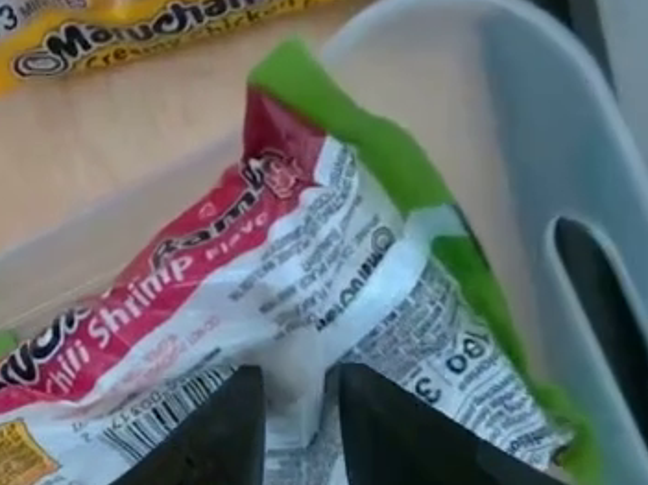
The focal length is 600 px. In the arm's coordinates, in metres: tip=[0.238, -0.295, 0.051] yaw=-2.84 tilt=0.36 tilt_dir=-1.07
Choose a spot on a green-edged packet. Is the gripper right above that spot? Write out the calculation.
Green-edged packet: at (292, 301)
Going straight down, the gripper lands at: (297, 389)
Offset right in the image ≈ -0.001 m
Offset up in the image ≈ 0.017 m
Image right, in the arm's axes = (cos(yaw), sin(yaw)) = (cos(-2.84), sin(-2.84)) = (-0.955, -0.297)
Image up, in the arm's axes = (-sin(yaw), cos(yaw)) = (0.297, -0.955)
Move = offset right * image right + offset up * image up = -0.001 * (-0.955, -0.297) + 0.017 * (0.297, -0.955) = (0.006, -0.016) m
Goal = tip + move = (0.238, -0.295) + (0.006, -0.016) = (0.244, -0.311) m
Distance to move = sqrt(0.006^2 + (-0.016)^2) = 0.017 m
Lined up (within 0.02 m)? 0.017 < 0.02, so yes
